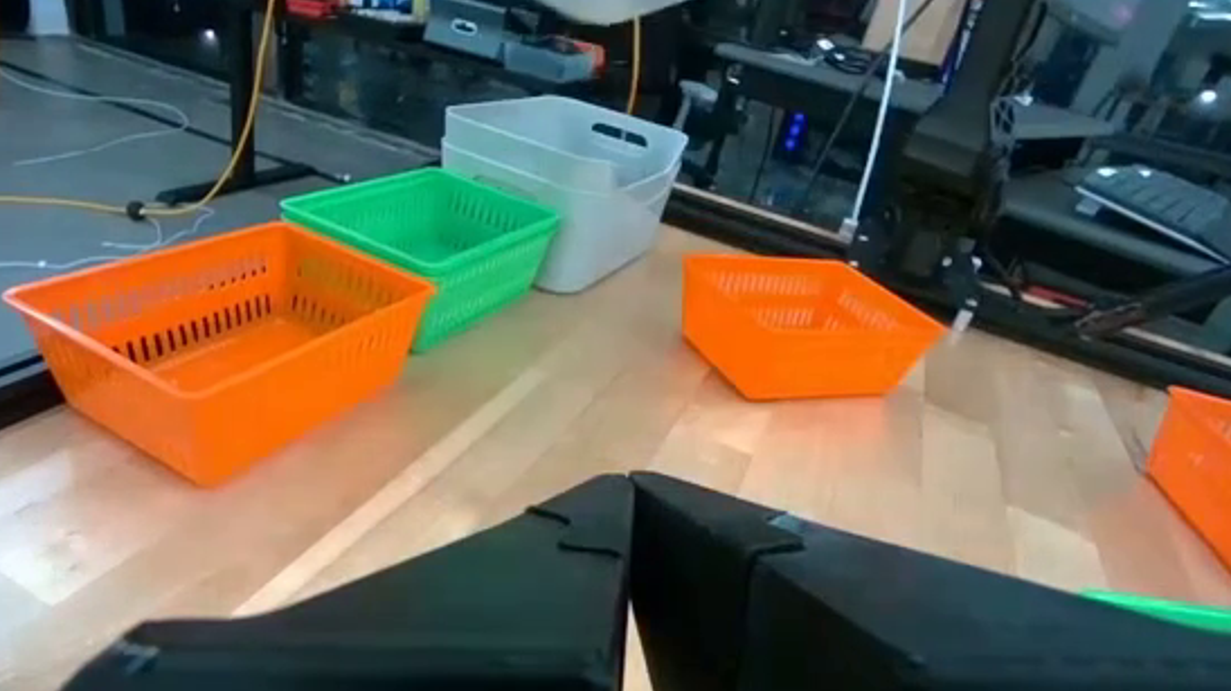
(1) If the image were flipped top to bottom before planning, on which side, left or right, would the orange basket at pixel x=212, y=340 appear?
Solution: left
(2) If the green basket at pixel x=424, y=214 gets towed away from the middle of the image, which side goes last, left or right?
Solution: right
(3) If you stood in front of the camera looking at it, would the orange basket at pixel x=212, y=340 be on your left?
Solution: no
